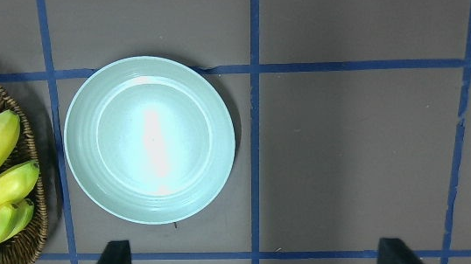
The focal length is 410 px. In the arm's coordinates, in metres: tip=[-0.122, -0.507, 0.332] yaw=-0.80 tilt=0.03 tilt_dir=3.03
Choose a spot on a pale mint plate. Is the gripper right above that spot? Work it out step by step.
Pale mint plate: at (150, 134)
Where the gripper would land: (246, 118)
Offset right in the picture ≈ -0.114 m
Offset up in the picture ≈ -0.016 m
Picture right, in the arm's axes = (cos(yaw), sin(yaw)) = (cos(-0.80), sin(-0.80)) = (0.697, -0.717)
Picture up, in the arm's axes = (-sin(yaw), cos(yaw)) = (0.717, 0.697)
Move = offset right · picture right + offset up · picture up = -0.114 · (0.697, -0.717) + (-0.016) · (0.717, 0.697) = (-0.091, 0.071) m
Target = tip + move = (-0.122, -0.507) + (-0.091, 0.071) = (-0.213, -0.436) m
Distance to move = √((-0.091)² + 0.071²) = 0.115 m
Lined up (within 0.02 m)? 0.115 ≥ 0.02, so no
